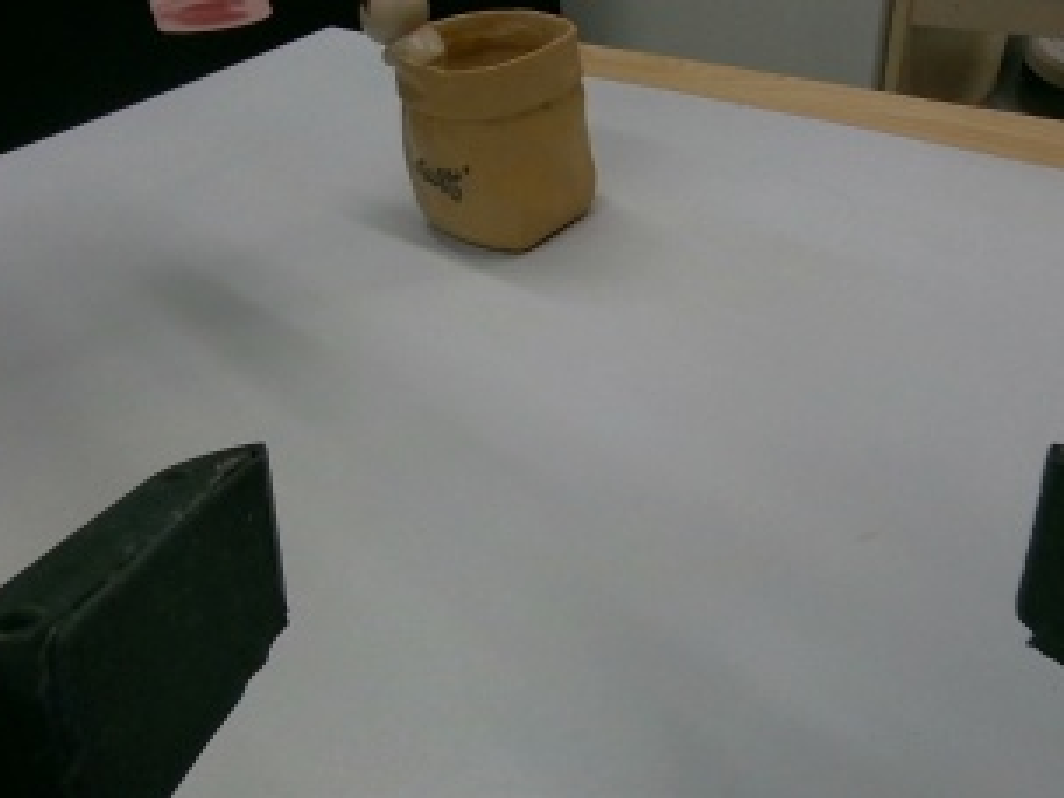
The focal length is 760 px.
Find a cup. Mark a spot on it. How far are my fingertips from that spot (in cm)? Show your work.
Where the fingertips would meet: pixel (639, 463), depth ~ 11.2 cm
Cup: pixel (498, 131), depth ~ 28.9 cm
Ahead = object depth - fingertip depth = 28.9 - 11.2 = 17.7 cm
Right of the fingertips ~ -4.0 cm
Down from the fingertips ~ -11.6 cm
Total distance = sqrt(ahead**2 + right**2 + down**2) = sqrt(17.7**2 + (-4.0)**2 + (-11.6)**2) = 21.5 cm
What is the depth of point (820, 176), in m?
0.341
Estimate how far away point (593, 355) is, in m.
0.266
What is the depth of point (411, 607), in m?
0.199
